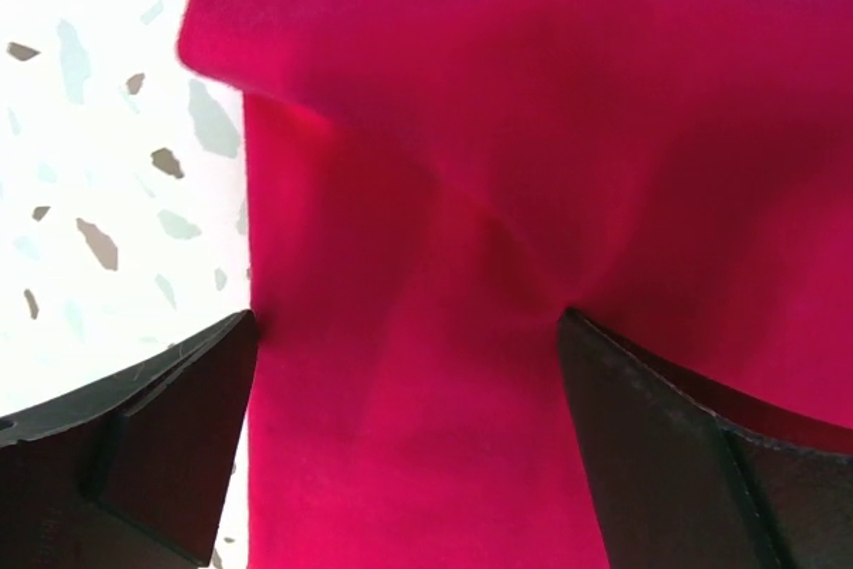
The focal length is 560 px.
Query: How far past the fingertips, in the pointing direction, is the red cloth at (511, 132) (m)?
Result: 0.023 m
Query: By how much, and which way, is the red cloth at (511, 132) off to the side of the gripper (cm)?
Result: Right by 2.4 cm
